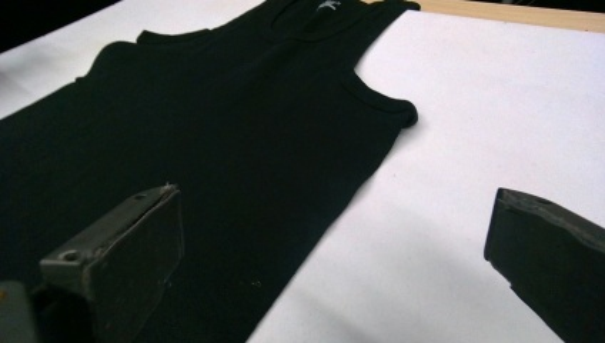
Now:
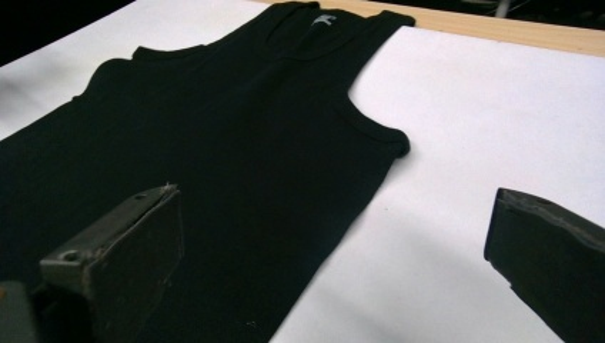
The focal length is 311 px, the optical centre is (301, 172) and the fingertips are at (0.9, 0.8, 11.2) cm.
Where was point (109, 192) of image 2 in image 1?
[111, 163]
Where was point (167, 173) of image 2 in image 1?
[169, 150]
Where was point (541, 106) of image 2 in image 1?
[549, 79]
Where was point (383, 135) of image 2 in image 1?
[389, 106]
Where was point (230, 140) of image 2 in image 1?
[234, 114]
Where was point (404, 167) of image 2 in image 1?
[411, 137]
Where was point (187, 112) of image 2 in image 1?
[191, 89]
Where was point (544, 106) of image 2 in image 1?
[552, 79]
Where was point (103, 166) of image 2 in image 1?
[105, 140]
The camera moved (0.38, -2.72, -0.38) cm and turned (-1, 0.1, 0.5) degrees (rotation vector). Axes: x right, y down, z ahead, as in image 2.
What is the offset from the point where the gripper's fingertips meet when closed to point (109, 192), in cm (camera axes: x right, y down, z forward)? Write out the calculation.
In image 1: (111, 163)
Lens distortion: small
Corrected for the turn = (111, 163) rotated by (1, -0.1, -0.5) degrees = (110, 159)
Parallax in y = 159 - 192 = -33 px
Pixels from centre = 159 - 172 = -13 px
Depth = (focal length * move down - pixels from centre * move ahead) / parallax = (311 * (-2.72) - (-13) * (-0.38)) / (-33) = (-845.92 - 4.94) / (-33) = -850.86 / (-33) = 25.8 cm
Right of the camera: about -16.1 cm
Down from the camera: about 1.6 cm
From the fingertips = (right, down, depth) - fingertips = (-16.1, 1.6, 25.8) - (0.9, 0.8, 11.2) = (-17.0, 0.8, 14.6) cm
Between the fingers? no
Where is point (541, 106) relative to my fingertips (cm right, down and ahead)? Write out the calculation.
In image 1: (549, 79)
Lens distortion: small
Corrected for the turn = (549, 79) rotated by (1, -0.1, -0.5) degrees = (549, 71)
Parallax in y = 71 - 106 = -35 px
Pixels from centre = 71 - 172 = -101 px
Depth = (focal length * move down - pixels from centre * move ahead) / parallax = (311 * (-2.72) - (-101) * (-0.38)) / (-35) = (-845.92 - 38.38) / (-35) = -884.3 / (-35) = 25.3 cm
Right of the camera: about 19.8 cm
Down from the camera: about -5.5 cm
From the fingertips = (right, down, depth) - fingertips = (19.8, -5.5, 25.3) - (0.9, 0.8, 11.2) = (18.9, -6.3, 14.1) cm
Between the fingers? no
